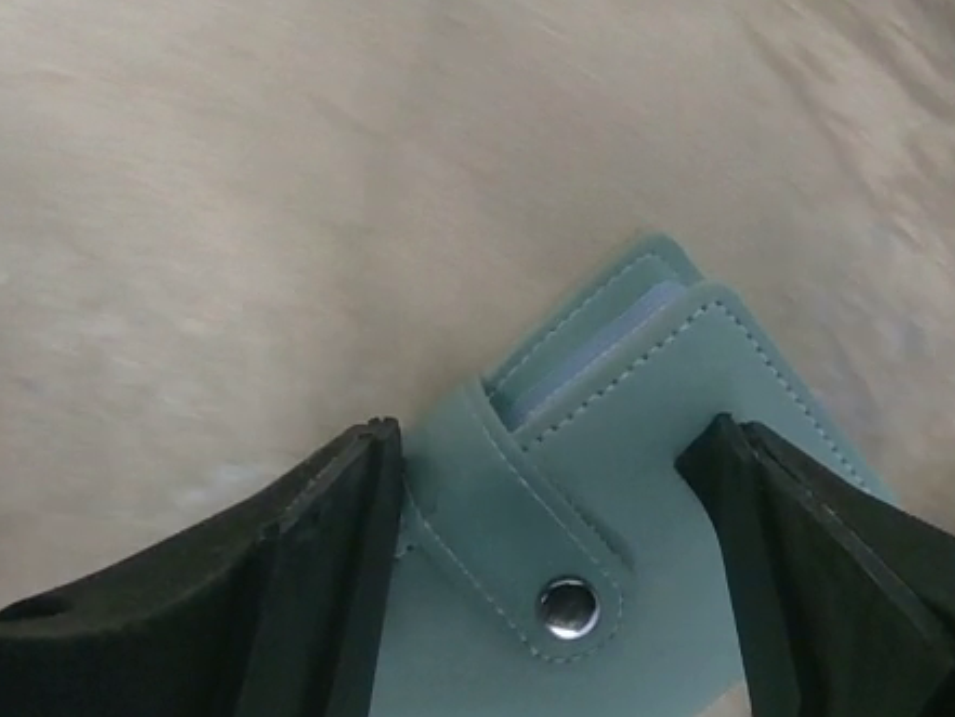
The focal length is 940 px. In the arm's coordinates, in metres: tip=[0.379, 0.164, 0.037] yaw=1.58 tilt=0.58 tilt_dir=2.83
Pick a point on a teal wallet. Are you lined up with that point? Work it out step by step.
Teal wallet: at (622, 538)
Spot straight below the gripper: (556, 465)
Gap right in the image ≈ 0.010 m
Gap up in the image ≈ -0.012 m
Image right, in the arm's axes = (cos(yaw), sin(yaw)) = (cos(1.58), sin(1.58)) = (-0.009, 1.000)
Image up, in the arm's axes = (-sin(yaw), cos(yaw)) = (-1.000, -0.009)
Move = gap right * image right + gap up * image up = 0.010 * (-0.009, 1.000) + (-0.012) * (-1.000, -0.009) = (0.012, 0.010) m
Goal = tip + move = (0.379, 0.164) + (0.012, 0.010) = (0.391, 0.174) m
Distance to move = sqrt(0.012^2 + 0.010^2) = 0.016 m
Lined up (within 0.02 m)? 0.016 < 0.02, so yes
